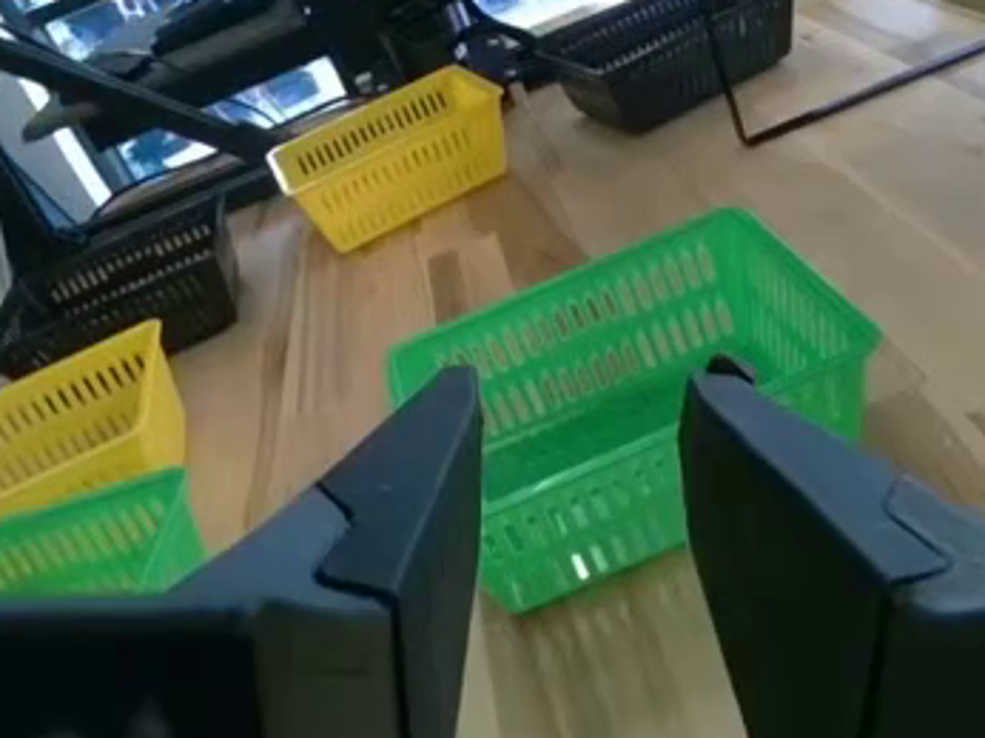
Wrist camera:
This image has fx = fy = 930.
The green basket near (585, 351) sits 38 centimetres from the camera.
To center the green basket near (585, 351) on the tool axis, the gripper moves 3 centimetres right and 12 centimetres down.
